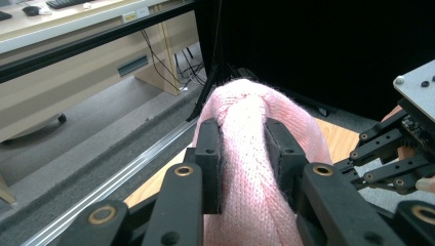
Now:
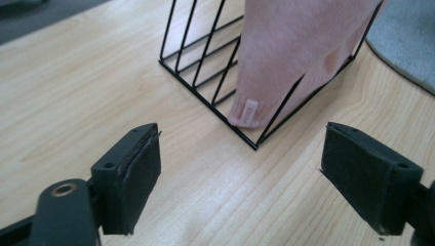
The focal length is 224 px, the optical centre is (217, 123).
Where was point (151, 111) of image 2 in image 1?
out of view
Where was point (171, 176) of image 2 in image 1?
out of view
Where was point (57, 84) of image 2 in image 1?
out of view
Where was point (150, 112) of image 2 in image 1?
out of view
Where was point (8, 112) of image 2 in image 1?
out of view
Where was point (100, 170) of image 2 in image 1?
on the gripper
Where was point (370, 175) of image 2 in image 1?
on the gripper
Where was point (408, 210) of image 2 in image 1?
on the gripper
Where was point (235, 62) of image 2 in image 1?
out of view
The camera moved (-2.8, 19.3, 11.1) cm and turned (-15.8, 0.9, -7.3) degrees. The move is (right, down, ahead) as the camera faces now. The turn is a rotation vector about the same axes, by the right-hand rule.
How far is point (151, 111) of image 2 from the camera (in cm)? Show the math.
Match in image 1: out of view, so can't triangulate
Estimated depth ≈ 23.4 cm
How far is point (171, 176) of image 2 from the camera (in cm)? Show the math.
Match in image 1: out of view, so can't triangulate
Estimated depth ≈ 19.6 cm
